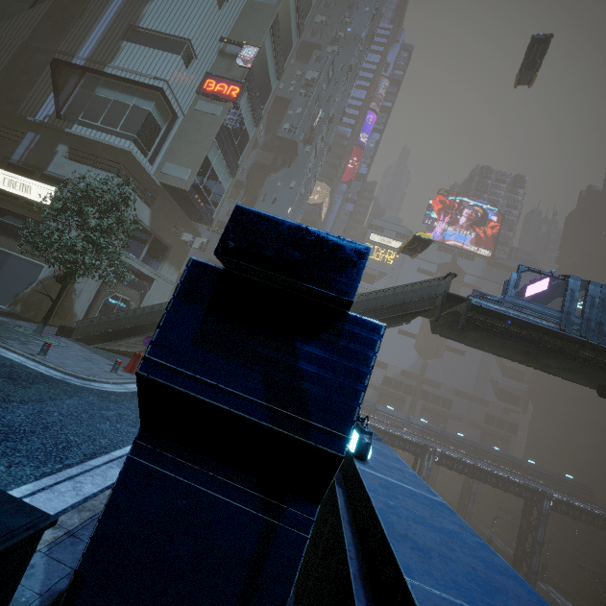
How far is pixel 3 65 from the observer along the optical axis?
73.0 ft

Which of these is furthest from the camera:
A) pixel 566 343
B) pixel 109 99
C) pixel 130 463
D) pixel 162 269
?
pixel 162 269

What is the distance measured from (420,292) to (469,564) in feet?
50.4

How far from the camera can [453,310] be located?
17.1 m

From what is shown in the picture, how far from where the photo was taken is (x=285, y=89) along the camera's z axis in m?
42.0

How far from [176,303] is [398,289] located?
607 inches

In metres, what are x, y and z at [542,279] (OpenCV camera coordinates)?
(14.06, -1.36, 18.15)

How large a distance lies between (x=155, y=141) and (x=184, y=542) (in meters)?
26.7

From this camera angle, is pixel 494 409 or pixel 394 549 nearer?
pixel 394 549

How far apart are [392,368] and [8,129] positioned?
77.6 meters

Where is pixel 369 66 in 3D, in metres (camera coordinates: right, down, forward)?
(17.19, -61.42, 79.85)

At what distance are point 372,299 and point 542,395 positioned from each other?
279ft

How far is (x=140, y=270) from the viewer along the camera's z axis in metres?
25.2

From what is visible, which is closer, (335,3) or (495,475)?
(495,475)

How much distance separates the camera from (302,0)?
30446 mm

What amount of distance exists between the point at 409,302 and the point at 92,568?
52.1 feet

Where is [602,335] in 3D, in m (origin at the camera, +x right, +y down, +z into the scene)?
(14.66, 1.60, 15.12)

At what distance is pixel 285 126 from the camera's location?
134 ft

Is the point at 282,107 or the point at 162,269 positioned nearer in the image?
the point at 162,269

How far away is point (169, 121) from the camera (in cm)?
2349

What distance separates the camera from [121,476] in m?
2.70

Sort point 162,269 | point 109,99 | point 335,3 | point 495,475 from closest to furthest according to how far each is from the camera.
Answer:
point 109,99 → point 162,269 → point 495,475 → point 335,3

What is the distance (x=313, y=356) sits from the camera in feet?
7.85
